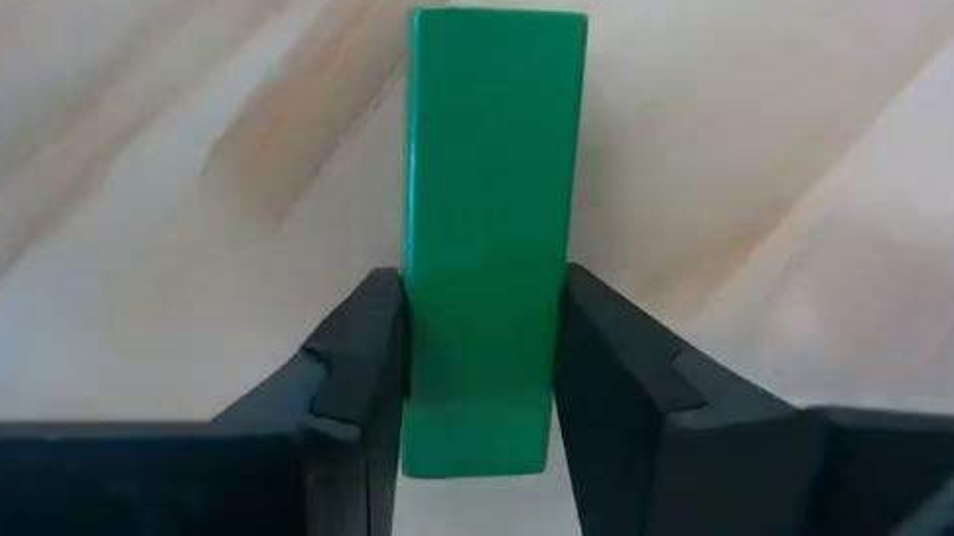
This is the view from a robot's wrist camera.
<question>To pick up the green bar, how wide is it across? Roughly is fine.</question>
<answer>0.02 meters</answer>
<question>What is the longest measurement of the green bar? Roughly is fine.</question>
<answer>0.07 meters</answer>
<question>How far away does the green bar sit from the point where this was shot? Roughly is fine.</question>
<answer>0.09 meters</answer>
